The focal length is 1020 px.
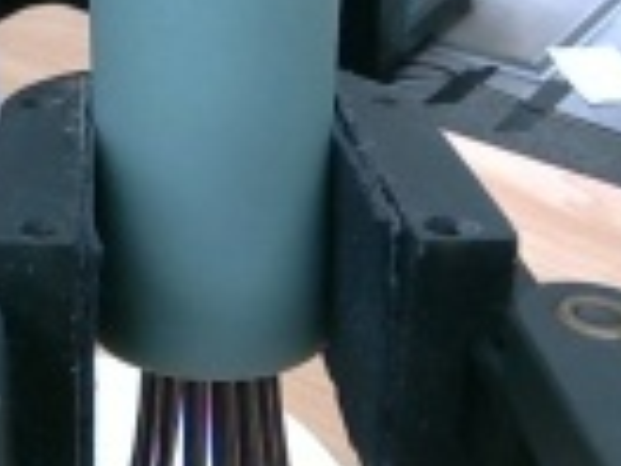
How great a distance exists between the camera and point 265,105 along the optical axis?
0.296 feet

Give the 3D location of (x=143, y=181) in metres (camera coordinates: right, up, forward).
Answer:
(-0.015, 0.005, 0.092)

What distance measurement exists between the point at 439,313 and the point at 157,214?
27 millimetres

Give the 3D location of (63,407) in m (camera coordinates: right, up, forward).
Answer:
(-0.020, -0.014, 0.081)

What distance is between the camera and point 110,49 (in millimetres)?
90

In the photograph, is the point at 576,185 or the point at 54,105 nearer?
the point at 54,105

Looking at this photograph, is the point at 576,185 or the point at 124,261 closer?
the point at 124,261

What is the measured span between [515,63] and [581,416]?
6.368 feet

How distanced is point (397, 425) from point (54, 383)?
1.10 inches

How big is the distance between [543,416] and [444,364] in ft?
0.039

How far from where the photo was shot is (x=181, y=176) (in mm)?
91

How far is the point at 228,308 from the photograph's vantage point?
0.316 feet

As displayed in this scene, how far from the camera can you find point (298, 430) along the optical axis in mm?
402

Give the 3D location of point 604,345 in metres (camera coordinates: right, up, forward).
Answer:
(0.020, -0.008, 0.076)

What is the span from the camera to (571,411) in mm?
70

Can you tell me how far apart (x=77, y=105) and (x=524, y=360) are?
5.0cm

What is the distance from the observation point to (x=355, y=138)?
9.7cm

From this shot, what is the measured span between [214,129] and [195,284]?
0.015 m

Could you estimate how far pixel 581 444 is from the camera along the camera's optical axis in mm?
68

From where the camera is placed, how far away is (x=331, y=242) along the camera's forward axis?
3.93 inches
